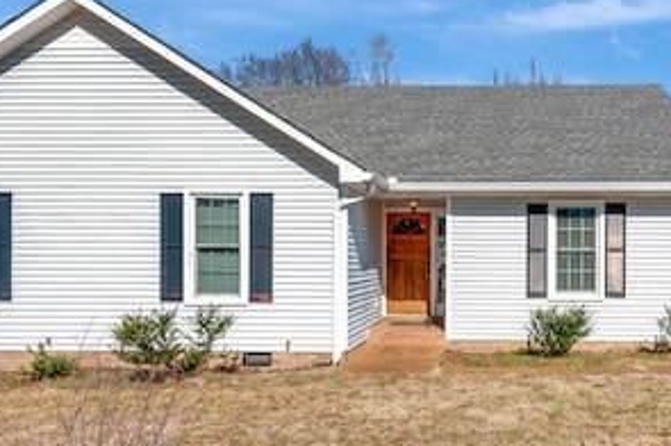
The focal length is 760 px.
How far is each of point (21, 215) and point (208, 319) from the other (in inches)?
136

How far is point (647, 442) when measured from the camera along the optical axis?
23.2ft

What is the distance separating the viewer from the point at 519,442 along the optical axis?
288 inches

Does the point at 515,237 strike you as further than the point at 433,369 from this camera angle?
Yes

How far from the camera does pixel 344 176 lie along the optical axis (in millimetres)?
11718

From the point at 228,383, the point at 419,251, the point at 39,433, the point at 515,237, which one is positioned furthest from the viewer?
the point at 419,251

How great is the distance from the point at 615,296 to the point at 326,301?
5.13 meters

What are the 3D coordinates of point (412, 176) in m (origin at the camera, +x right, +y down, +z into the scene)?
(1.42, -0.82, 13.56)

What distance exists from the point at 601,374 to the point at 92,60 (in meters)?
9.12

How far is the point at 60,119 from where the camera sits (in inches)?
503

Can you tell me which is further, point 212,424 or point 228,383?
point 228,383

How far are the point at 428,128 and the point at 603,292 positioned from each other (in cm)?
544

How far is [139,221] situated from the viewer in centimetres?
1254

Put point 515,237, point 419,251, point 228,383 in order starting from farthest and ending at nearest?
point 419,251, point 515,237, point 228,383

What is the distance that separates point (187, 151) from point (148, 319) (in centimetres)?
265

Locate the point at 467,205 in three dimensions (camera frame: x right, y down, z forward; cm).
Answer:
(241, -30, 1354)

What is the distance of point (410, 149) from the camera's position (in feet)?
49.5

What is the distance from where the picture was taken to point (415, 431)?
26.0 feet

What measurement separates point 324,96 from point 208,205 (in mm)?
7494

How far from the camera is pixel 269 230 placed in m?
12.1

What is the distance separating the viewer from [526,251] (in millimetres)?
13250

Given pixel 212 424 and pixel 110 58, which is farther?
pixel 110 58

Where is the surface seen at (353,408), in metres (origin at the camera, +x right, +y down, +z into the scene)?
(0.24, 2.22, 9.06)
